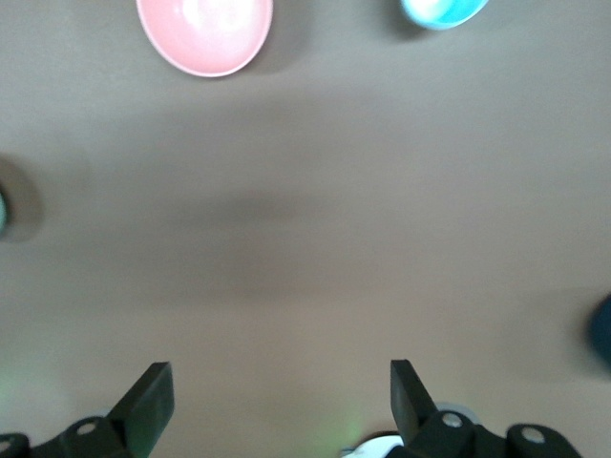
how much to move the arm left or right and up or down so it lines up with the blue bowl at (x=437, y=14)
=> Pointing the fingers straight at the blue bowl at (x=437, y=14) calls for a shift of 14.8 cm to the right and 25.8 cm up.
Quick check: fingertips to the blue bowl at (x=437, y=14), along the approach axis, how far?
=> The axial distance from the jaws to the blue bowl at (x=437, y=14) is 24.7 cm.
